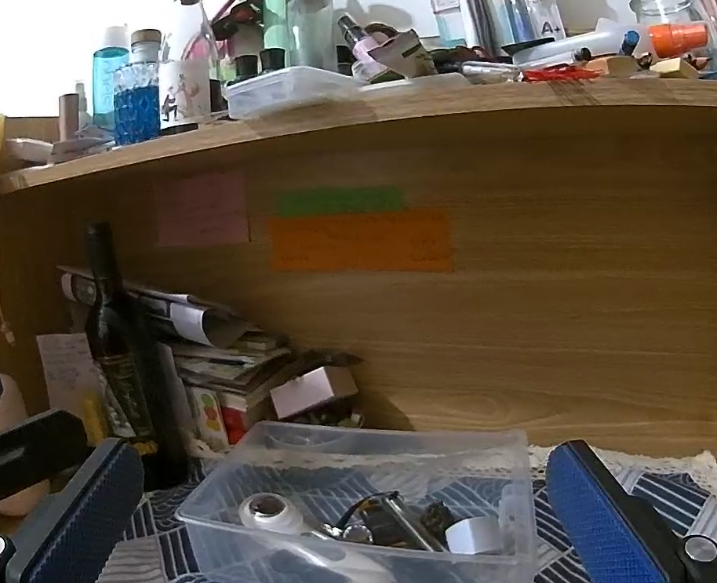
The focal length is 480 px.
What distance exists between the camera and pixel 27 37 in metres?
0.669

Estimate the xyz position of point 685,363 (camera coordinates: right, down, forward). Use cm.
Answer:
(33.8, 7.0, 41.4)

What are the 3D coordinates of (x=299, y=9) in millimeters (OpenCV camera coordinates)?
(-50, -248, 372)

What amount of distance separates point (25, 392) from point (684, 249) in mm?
728

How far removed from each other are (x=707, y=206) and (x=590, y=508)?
42.7 centimetres

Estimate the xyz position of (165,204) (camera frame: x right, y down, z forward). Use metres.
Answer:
(-0.250, -0.116, 0.592)

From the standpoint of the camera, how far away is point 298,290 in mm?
554

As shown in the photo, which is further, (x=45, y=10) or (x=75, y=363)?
(x=45, y=10)

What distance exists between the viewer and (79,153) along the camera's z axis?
395 mm

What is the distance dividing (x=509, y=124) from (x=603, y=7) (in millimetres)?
239

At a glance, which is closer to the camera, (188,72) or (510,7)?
(188,72)

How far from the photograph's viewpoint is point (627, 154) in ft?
1.294

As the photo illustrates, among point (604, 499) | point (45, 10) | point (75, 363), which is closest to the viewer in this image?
point (604, 499)

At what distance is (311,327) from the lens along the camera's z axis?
55.9 centimetres

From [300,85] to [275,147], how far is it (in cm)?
10.7

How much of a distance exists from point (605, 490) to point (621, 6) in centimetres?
49.1

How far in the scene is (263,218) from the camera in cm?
54.8

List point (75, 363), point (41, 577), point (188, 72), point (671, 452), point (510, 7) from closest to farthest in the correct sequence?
point (41, 577) → point (188, 72) → point (510, 7) → point (671, 452) → point (75, 363)

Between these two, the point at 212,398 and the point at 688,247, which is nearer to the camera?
the point at 688,247

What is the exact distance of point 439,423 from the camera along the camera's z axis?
0.529 metres

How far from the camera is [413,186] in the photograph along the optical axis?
18.84 inches

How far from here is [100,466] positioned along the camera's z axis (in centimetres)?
8.8

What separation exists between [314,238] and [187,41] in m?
0.255
